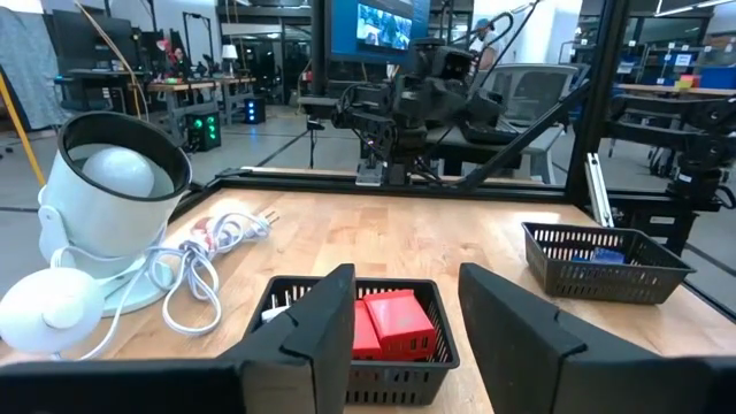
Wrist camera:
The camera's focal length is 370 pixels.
With respect to the gripper tips, the lateral displacement of the black basket near 642,281 is 28.6 cm to the right.
In the end effector's frame, the red charger near 405,329's up/down displacement from the approach line is 12.7 cm down.
In the pointing direction, the distance still to close between the jaws and the black basket near 642,281 is 25.8 cm.
From the viewpoint of this photo, the red charger near 405,329 is 28.5 cm away.
According to the wrist camera, the black basket near 642,281 sits relative to the claw's center line at 15.4 cm down.
